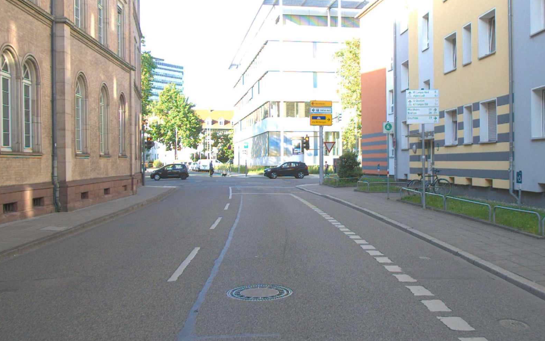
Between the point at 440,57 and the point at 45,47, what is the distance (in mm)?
14854

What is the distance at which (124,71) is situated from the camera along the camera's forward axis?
26520 mm

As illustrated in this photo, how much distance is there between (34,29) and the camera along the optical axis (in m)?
17.0

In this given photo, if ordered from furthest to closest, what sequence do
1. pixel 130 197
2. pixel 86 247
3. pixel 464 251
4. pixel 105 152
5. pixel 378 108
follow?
pixel 378 108
pixel 130 197
pixel 105 152
pixel 86 247
pixel 464 251

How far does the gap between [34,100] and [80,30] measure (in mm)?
3569

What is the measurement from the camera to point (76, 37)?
19642 mm

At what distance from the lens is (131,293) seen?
680cm

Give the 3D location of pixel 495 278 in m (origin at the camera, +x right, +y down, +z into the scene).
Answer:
(2.98, 1.37, 7.38)

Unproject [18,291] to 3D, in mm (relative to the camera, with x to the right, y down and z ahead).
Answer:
(-3240, 1475, 7345)

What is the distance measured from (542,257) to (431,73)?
54.4 ft

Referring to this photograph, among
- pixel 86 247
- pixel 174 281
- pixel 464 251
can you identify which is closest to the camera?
pixel 174 281

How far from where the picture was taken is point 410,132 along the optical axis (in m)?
26.7

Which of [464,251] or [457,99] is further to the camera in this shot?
[457,99]

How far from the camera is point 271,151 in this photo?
7308cm

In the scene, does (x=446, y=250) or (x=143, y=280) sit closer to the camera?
(x=143, y=280)

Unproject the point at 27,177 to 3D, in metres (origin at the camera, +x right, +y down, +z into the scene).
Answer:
(-7.02, 0.18, 16.39)

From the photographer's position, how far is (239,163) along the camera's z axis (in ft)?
249

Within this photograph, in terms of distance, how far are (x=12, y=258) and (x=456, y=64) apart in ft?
56.7

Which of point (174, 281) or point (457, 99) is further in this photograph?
point (457, 99)

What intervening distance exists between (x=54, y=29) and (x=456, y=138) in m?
15.2

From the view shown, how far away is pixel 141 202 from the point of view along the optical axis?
23252mm

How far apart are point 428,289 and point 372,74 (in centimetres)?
3547

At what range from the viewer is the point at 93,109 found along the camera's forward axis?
2166 centimetres
